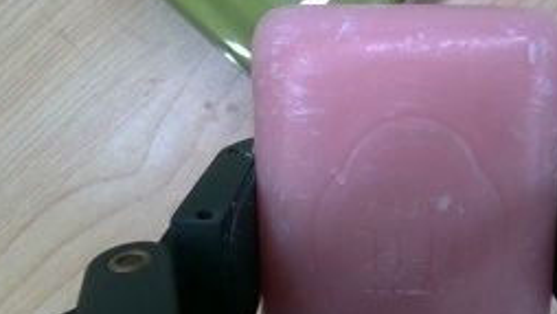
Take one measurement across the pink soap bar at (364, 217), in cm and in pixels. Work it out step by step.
Real size: about 5.2 cm
Endpoints: (259, 217), (555, 217)
Size in pixels = 555 - 259 = 296 px
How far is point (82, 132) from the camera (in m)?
0.169
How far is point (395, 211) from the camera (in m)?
0.080
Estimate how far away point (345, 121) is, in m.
0.077
